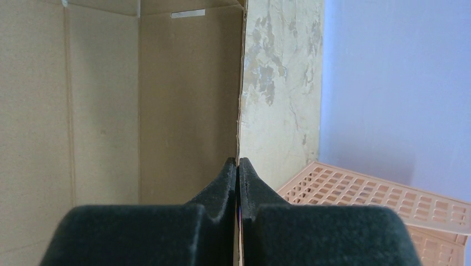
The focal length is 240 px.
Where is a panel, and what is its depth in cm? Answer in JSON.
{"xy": [111, 100], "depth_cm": 20.1}
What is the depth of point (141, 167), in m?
0.23
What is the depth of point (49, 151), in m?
0.17
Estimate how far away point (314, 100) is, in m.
0.49
